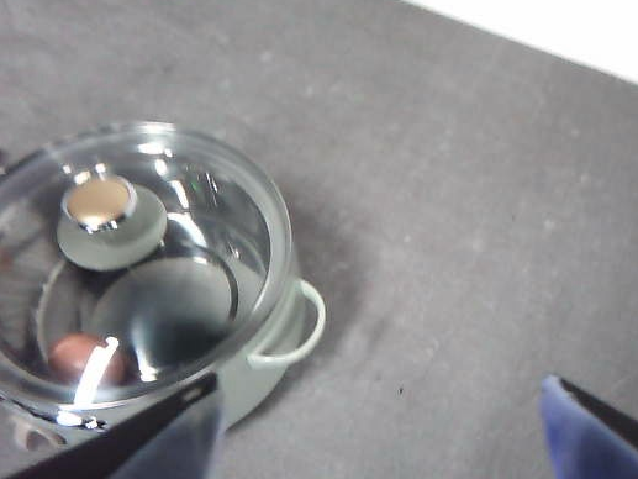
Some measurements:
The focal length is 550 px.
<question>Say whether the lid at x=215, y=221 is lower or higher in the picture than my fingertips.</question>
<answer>Higher</answer>
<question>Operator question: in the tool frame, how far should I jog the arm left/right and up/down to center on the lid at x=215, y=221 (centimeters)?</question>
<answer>Left by 15.1 cm, then down by 6.1 cm</answer>
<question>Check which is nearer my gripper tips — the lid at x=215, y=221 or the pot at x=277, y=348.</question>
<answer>The pot</answer>
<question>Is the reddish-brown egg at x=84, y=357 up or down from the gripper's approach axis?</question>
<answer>Down</answer>
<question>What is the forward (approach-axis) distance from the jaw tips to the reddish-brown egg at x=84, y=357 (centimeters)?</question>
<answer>25.4 cm</answer>
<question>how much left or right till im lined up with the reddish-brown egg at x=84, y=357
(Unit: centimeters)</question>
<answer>Left by 22.3 cm</answer>
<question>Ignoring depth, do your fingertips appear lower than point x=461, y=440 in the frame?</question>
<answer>No</answer>
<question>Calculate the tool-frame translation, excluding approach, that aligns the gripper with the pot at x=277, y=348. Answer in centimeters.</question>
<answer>Left by 7.7 cm, then down by 12.1 cm</answer>
